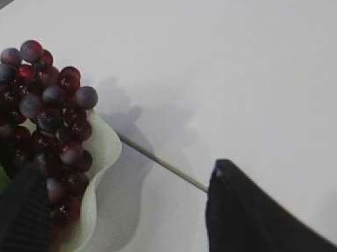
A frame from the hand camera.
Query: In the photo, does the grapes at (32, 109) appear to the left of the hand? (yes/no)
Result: yes
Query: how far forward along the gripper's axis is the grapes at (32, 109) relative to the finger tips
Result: 19.5 centimetres
